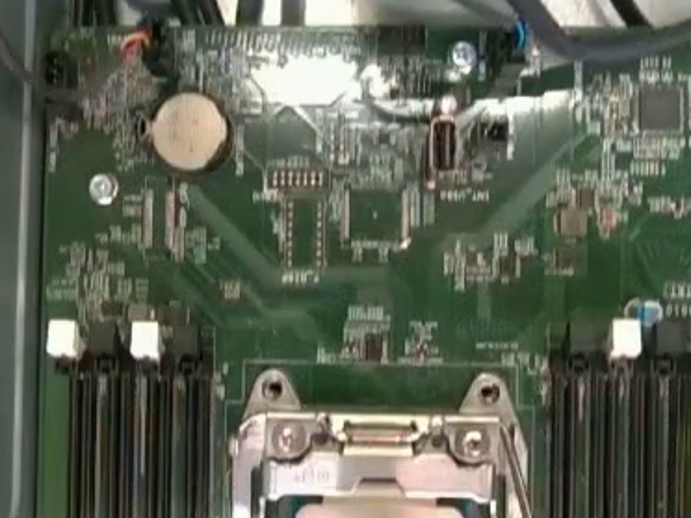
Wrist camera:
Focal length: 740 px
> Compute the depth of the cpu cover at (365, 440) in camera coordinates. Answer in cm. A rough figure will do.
18 cm
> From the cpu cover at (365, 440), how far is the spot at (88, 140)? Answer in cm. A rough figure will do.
11 cm
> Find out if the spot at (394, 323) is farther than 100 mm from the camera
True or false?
True
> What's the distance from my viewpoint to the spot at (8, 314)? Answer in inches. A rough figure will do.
7 in
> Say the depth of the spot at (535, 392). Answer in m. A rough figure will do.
0.19 m
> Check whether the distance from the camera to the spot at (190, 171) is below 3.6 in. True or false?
False
